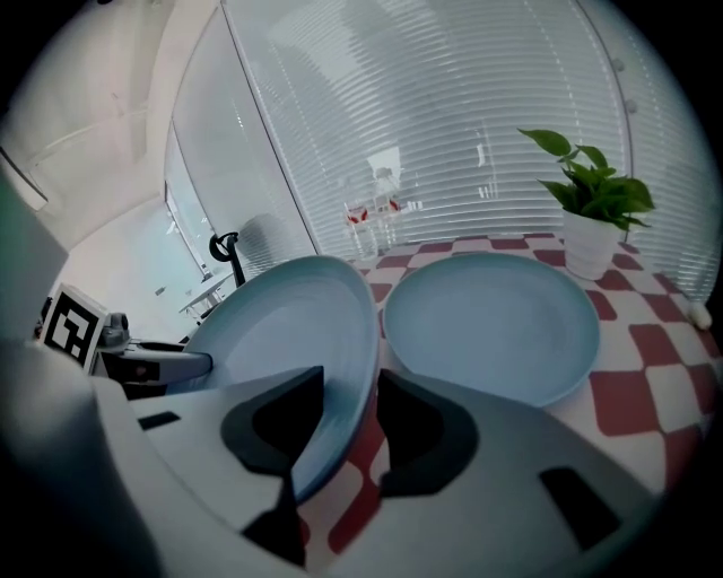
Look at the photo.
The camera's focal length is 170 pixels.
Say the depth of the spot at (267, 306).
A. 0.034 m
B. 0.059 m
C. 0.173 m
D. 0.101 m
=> C.
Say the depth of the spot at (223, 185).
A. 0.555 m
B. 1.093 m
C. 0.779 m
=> C.
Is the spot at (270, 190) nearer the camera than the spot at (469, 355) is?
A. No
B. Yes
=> A.
